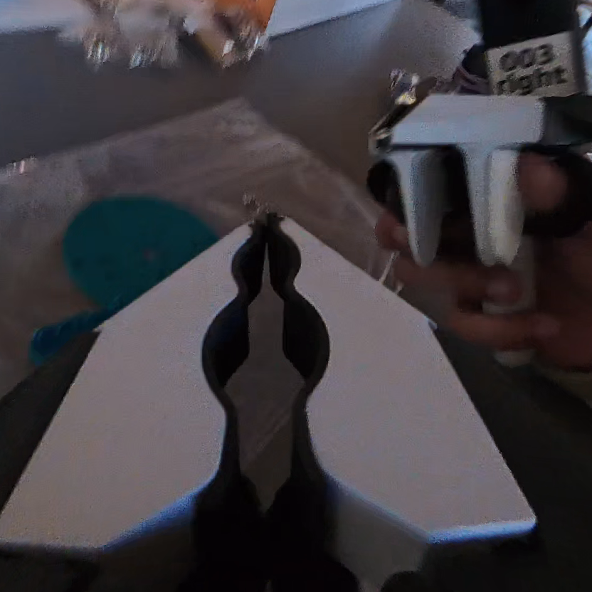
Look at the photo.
From the viewpoint of this photo, the spot at pixel column 265, row 556 is twenty-one centimetres away.
Of the spot at pixel column 408, row 351 and the spot at pixel column 361, row 133, the camera is farther from the spot at pixel column 361, row 133.
Seen from the camera, of the spot at pixel column 386, row 109 and the spot at pixel column 71, row 115 the further one is the spot at pixel column 386, row 109.
The image puts the spot at pixel column 415, row 35 at a depth of sixty-three centimetres.
The spot at pixel column 408, row 351 lies at a distance from the spot at pixel column 361, row 133 of about thirty-seven centimetres.
In this image, the depth of the spot at pixel column 305, row 87 is roughly forty-five centimetres.
